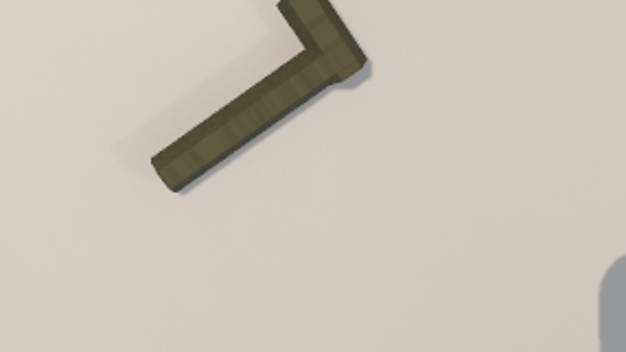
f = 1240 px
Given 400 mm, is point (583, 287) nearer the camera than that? yep
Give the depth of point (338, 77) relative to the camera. 185 mm
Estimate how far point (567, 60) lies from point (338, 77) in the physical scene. 36 mm
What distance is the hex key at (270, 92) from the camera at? 183 mm
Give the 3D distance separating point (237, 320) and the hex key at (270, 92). 38 mm
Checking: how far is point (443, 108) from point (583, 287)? 38 mm
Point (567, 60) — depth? 196 mm
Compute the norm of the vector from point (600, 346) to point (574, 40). 50 mm
